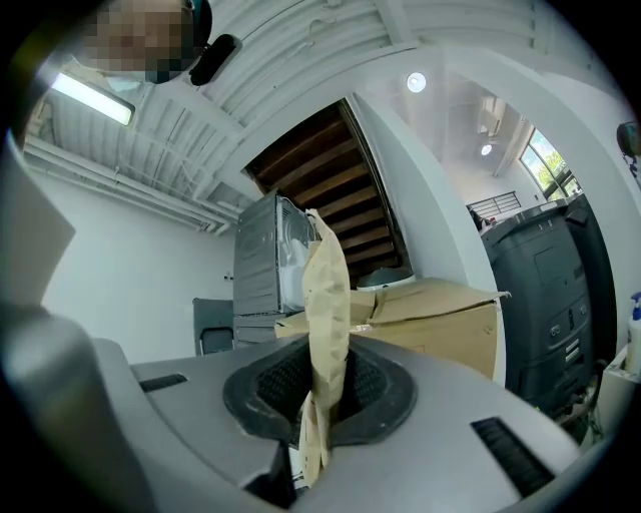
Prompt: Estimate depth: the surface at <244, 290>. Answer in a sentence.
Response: In camera coordinates, the surface at <244, 290> has a depth of 939 millimeters.

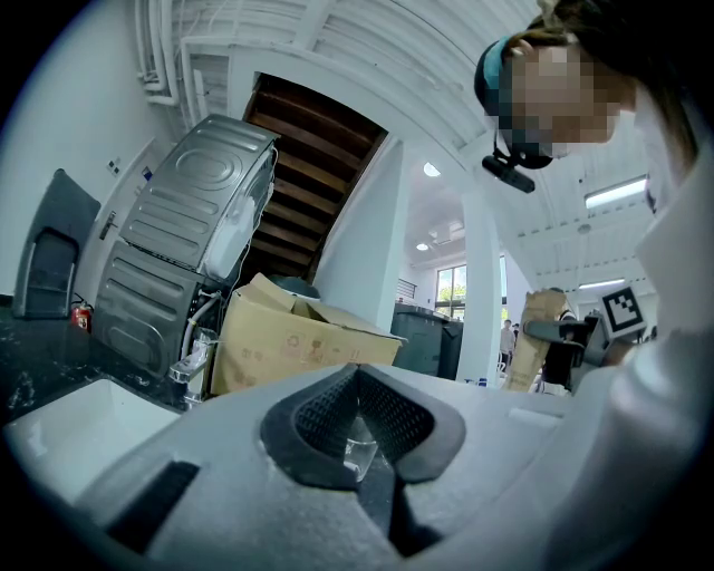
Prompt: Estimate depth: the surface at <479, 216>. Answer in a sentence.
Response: In camera coordinates, the surface at <479, 216> has a depth of 1320 millimeters.

